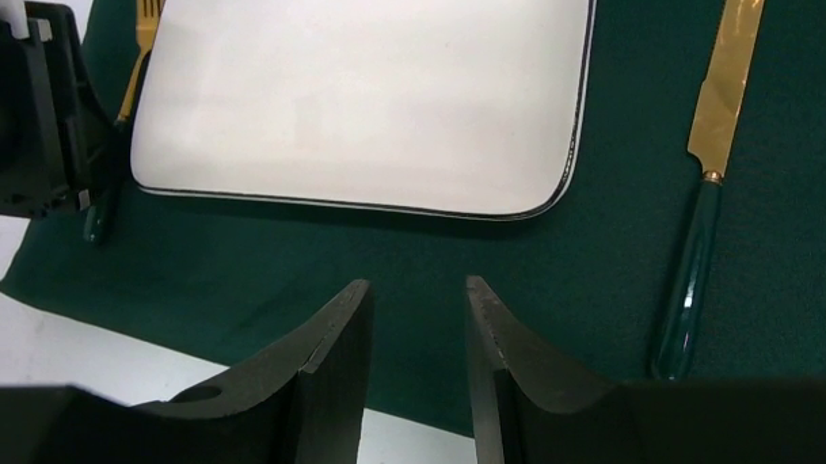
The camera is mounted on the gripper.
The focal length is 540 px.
What forward distance along the gripper's pointing direction separates the fingertips from the matching knife at x=719, y=122? Use cm. Return JSON. -> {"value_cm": 9.0}
From the jaws, how far left or right is the matching knife at x=719, y=122? Use cm. Return JSON. Use signs: + is right. -> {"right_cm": 12.2}
